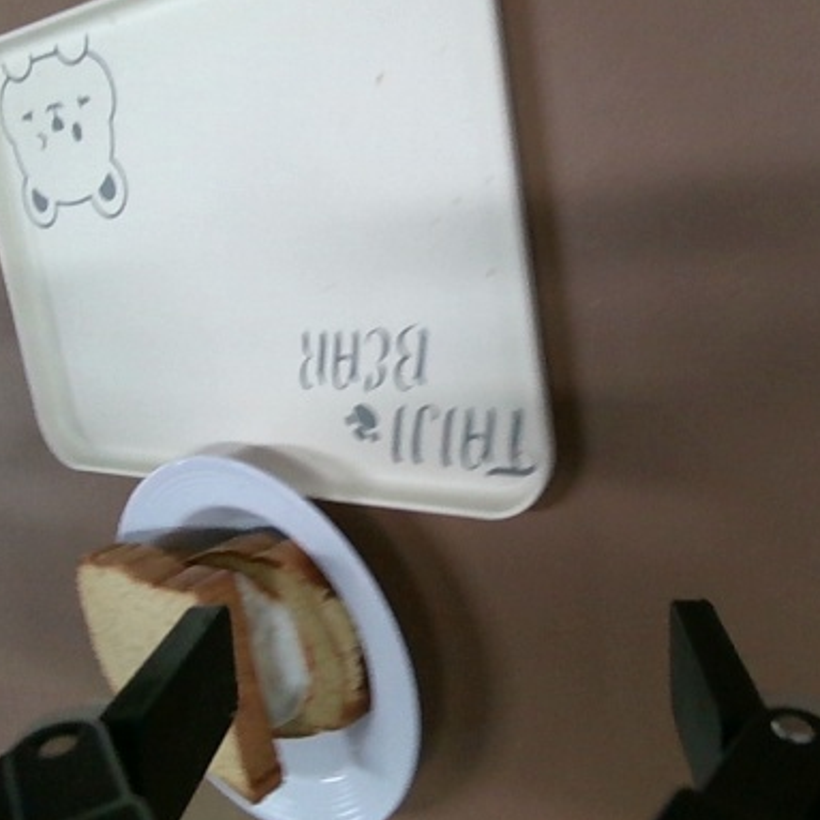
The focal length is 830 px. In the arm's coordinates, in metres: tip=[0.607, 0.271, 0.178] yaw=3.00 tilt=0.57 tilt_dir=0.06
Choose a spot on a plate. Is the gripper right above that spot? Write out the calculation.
Plate: at (347, 778)
Spot straight below the gripper: (725, 387)
Offset right in the picture ≈ -0.177 m
Offset up in the picture ≈ -0.231 m
Picture right, in the arm's axes = (cos(yaw), sin(yaw)) = (cos(3.00), sin(3.00)) = (-0.990, 0.141)
Picture up, in the arm's axes = (-sin(yaw), cos(yaw)) = (-0.141, -0.990)
Move = offset right · picture right + offset up · picture up = -0.177 · (-0.990, 0.141) + (-0.231) · (-0.141, -0.990) = (0.208, 0.204) m
New position = tip + move = (0.607, 0.271) + (0.208, 0.204) = (0.815, 0.475) m
Length of the move = √(0.208² + 0.204²) = 0.291 m
Lined up (within 0.02 m)? 0.291 ≥ 0.02, so no
